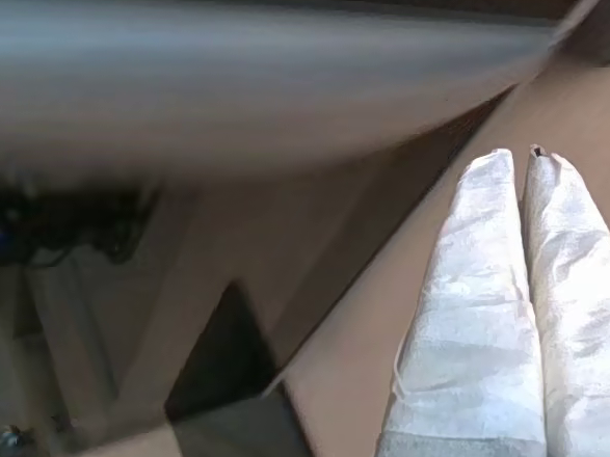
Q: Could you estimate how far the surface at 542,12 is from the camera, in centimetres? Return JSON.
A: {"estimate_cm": 21.8}
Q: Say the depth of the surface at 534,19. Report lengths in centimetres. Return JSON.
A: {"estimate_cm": 21.8}
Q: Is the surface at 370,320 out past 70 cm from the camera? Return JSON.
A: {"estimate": false}
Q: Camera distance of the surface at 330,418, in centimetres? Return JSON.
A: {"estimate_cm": 49.7}
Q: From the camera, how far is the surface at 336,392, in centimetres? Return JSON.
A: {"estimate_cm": 48.5}
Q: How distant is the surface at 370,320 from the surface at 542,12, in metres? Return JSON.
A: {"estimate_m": 0.259}
